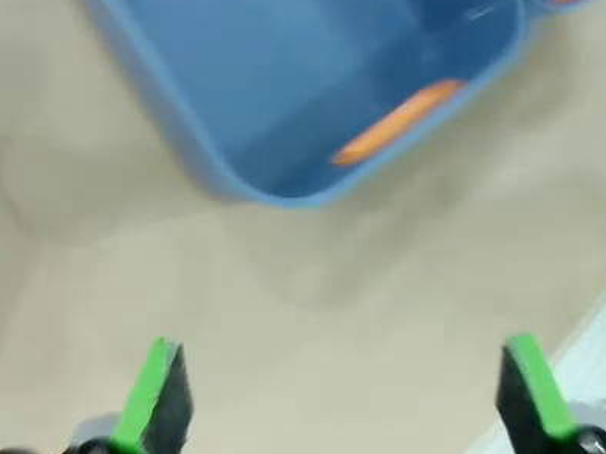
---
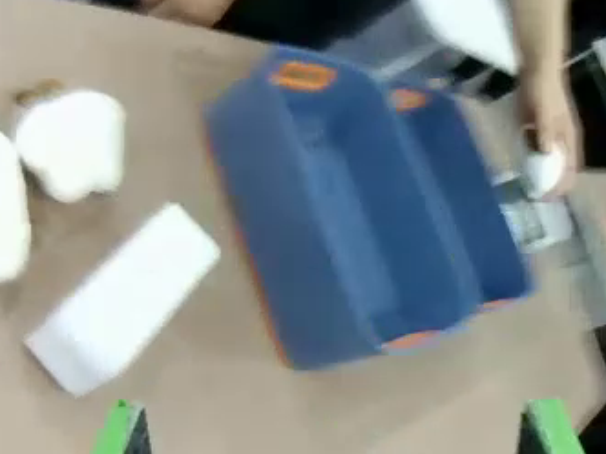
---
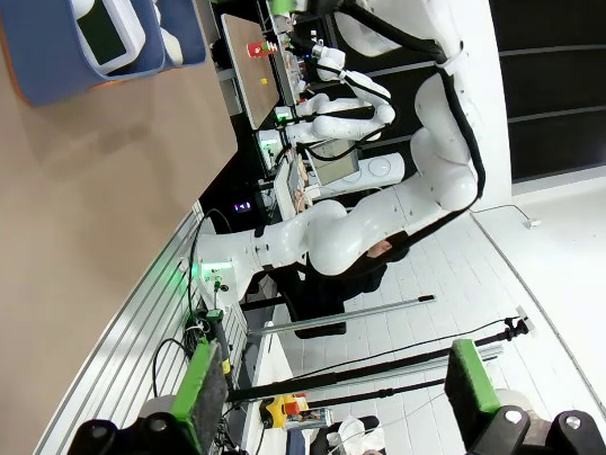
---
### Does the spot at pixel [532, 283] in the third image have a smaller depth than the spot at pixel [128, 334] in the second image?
No

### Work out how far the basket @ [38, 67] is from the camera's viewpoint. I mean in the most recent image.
30.1 cm

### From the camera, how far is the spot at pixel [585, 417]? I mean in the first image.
10.1 cm

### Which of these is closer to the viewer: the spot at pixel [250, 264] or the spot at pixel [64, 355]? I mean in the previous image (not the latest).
The spot at pixel [64, 355]

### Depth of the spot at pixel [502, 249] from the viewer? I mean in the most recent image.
345.4 cm

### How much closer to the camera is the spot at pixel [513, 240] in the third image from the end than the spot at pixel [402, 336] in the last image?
255.9 cm

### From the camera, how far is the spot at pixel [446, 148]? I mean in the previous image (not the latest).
85.1 cm

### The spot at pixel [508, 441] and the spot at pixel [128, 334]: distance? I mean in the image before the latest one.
57.3 cm

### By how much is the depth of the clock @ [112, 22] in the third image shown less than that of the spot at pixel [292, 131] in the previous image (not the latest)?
13.6 cm

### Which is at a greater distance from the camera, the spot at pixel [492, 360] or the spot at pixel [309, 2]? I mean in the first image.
The spot at pixel [492, 360]

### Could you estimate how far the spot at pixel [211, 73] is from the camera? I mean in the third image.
98.2 cm

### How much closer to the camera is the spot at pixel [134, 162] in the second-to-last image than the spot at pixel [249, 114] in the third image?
132.1 cm

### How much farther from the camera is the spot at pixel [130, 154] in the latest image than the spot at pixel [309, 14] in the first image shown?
19.1 cm

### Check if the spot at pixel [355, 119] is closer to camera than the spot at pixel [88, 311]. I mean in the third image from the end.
No

